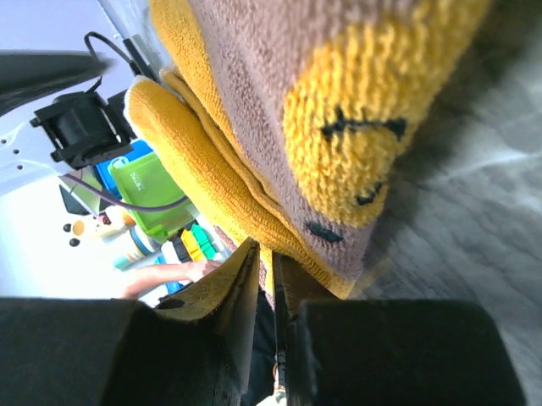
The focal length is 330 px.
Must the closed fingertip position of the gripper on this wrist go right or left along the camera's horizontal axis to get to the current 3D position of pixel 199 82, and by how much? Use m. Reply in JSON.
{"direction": "left", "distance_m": 0.022}

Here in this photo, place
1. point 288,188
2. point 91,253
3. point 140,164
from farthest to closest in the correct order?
point 91,253 > point 140,164 > point 288,188

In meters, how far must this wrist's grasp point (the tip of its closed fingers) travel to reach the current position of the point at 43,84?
0.124

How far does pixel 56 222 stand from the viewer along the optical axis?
8.817ft

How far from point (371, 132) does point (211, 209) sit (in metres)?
0.101

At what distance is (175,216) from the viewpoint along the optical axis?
1234mm

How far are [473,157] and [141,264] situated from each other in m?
2.836

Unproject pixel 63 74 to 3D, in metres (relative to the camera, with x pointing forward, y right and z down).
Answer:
(0.155, -0.101, -0.059)

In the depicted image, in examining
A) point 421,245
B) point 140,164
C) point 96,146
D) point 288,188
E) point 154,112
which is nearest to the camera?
point 421,245

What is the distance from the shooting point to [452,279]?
64mm

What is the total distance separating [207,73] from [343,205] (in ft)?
0.240

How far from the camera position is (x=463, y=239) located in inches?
2.13

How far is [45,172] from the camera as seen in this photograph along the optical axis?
39.7cm

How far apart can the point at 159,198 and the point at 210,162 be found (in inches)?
43.67

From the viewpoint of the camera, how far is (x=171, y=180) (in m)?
1.193

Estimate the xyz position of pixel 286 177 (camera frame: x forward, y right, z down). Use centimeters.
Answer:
(9.2, 0.2, -0.7)

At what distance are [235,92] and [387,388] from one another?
8.6 centimetres

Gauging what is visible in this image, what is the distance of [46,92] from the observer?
156mm

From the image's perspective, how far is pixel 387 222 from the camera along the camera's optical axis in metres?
0.076

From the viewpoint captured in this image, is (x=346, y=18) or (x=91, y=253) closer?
(x=346, y=18)

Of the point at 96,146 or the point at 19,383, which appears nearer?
the point at 19,383

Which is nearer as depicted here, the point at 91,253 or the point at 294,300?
the point at 294,300

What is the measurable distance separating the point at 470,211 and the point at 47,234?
3232 millimetres

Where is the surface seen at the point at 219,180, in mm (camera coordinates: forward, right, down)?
(128, -22, -8)

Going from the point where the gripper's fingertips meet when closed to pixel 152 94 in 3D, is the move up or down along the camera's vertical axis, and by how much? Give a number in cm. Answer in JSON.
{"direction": "up", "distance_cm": 6.5}

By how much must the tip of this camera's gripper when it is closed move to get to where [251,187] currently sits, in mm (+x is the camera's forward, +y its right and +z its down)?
(-26, -4, -24)

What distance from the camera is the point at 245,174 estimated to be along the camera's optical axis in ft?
0.411
